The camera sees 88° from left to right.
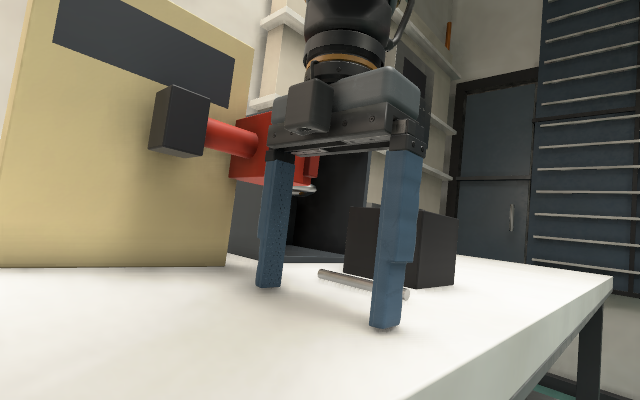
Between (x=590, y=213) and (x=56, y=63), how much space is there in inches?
112.49

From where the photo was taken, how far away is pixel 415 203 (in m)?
0.232

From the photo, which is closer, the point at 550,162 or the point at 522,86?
the point at 550,162

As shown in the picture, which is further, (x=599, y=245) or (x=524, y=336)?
(x=599, y=245)

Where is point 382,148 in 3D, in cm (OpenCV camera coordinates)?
(5.0, -4.1, 26.9)

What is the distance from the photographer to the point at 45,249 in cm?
29.4

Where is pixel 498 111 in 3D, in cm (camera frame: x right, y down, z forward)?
(148.0, -73.4, 277.6)

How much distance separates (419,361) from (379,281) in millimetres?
57

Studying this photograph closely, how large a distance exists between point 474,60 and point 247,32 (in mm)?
2324

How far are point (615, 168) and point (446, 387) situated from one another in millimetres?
2773

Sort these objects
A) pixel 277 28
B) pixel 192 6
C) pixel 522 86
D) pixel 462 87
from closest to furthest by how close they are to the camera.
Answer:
1. pixel 192 6
2. pixel 277 28
3. pixel 522 86
4. pixel 462 87

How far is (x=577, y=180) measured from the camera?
2.336 metres

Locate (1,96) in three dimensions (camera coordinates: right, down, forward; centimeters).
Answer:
(-93.7, -30.5, 98.5)

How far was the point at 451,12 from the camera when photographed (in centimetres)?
326.2

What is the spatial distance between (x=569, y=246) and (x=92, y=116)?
110.83 inches

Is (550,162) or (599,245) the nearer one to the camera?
(599,245)

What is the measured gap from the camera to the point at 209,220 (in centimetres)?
40.6

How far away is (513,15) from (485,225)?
71.65 inches

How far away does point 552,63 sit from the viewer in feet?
8.329

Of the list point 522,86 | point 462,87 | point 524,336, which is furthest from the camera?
point 462,87

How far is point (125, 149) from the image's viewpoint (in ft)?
1.107

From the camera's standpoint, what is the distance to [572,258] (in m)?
2.296

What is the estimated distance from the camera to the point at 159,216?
0.363 metres
